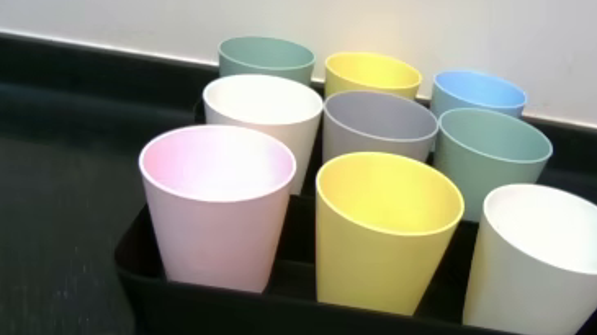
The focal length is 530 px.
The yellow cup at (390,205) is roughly 6.7 cm across.
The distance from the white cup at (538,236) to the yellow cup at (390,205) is 8.9 cm.
